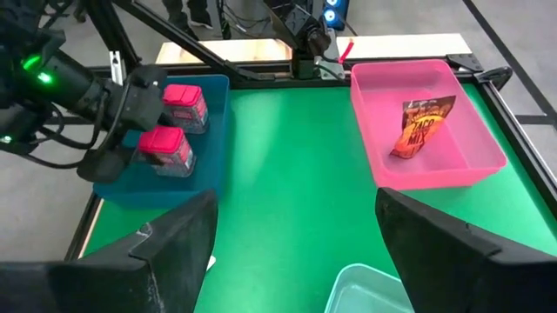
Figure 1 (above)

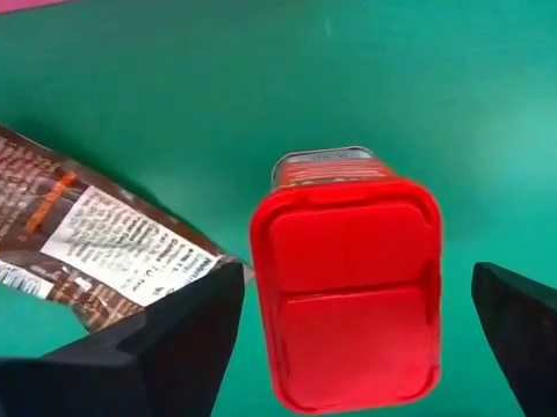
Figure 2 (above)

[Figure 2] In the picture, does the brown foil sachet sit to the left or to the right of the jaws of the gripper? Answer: left
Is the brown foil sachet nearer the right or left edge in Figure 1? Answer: right
